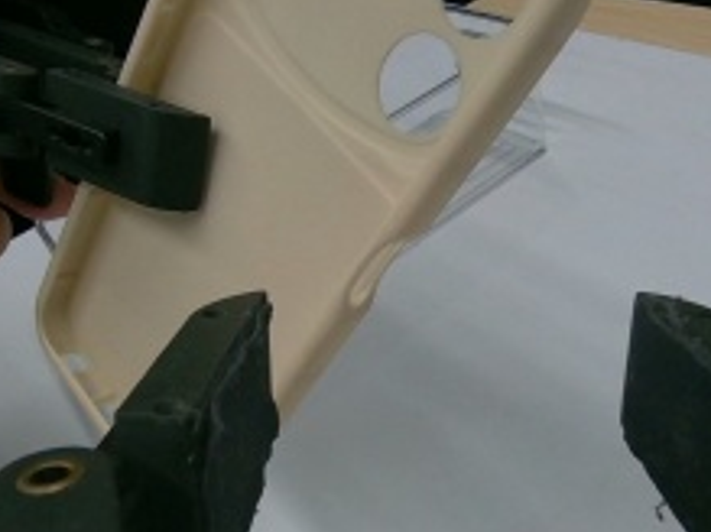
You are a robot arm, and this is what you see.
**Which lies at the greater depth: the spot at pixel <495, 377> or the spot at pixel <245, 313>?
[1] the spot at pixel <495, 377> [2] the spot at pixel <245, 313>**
[1] the spot at pixel <495, 377>

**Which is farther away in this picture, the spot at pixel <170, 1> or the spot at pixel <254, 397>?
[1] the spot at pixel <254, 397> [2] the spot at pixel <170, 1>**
[2] the spot at pixel <170, 1>

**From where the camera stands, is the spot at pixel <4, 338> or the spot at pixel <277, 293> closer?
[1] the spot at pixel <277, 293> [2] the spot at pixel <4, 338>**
[1] the spot at pixel <277, 293>

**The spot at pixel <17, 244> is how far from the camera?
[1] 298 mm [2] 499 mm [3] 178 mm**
[2] 499 mm

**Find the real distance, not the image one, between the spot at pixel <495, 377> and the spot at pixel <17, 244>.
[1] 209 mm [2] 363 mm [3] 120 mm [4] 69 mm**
[2] 363 mm

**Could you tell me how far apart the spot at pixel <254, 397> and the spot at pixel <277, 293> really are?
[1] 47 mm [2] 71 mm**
[2] 71 mm

